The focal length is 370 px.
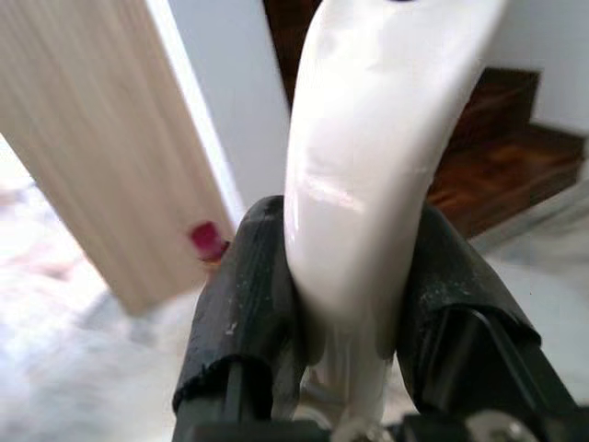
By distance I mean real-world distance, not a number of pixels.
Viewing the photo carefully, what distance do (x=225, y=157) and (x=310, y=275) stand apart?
2.341 feet

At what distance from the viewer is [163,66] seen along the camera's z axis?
978 millimetres

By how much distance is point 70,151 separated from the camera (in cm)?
99.0

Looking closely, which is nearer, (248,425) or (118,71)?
(248,425)

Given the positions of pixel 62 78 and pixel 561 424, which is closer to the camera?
pixel 561 424

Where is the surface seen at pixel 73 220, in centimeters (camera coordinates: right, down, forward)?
(-64.3, 1.6, 107.5)

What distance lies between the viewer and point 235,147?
2.441 feet

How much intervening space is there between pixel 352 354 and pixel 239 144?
70.7 centimetres

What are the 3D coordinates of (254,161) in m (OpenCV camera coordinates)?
(-0.085, -0.110, 0.769)

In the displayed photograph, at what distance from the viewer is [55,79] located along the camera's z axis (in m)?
0.913

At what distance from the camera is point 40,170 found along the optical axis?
988mm

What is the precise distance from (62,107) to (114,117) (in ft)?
0.394

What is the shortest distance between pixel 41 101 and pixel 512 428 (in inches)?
44.54

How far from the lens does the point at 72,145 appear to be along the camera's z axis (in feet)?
3.231

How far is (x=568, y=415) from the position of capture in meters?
0.070

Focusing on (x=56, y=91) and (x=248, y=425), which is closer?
(x=248, y=425)

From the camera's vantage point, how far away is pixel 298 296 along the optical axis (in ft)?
0.211
